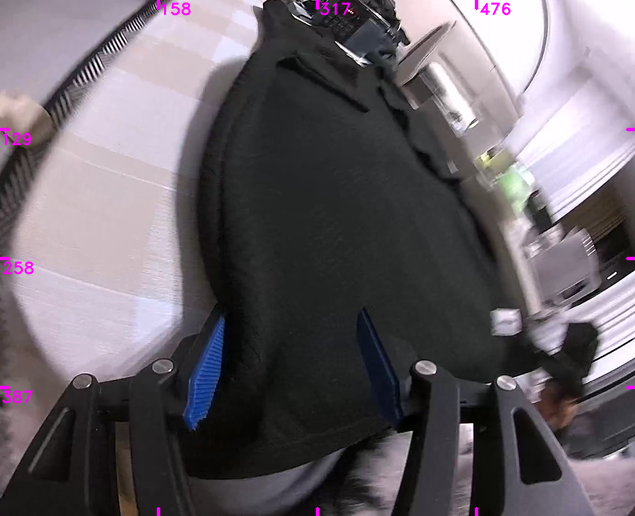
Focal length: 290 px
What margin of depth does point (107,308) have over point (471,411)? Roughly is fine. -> 0.03 metres
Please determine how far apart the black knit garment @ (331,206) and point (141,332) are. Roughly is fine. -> 0.16 metres
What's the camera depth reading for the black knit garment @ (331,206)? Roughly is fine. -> 0.22 metres
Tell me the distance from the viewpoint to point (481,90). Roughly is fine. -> 2.69 metres
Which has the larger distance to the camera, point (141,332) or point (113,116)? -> point (113,116)
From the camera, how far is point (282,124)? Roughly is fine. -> 0.23 metres
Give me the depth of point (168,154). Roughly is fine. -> 0.15 metres
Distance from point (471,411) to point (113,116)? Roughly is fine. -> 0.23 metres
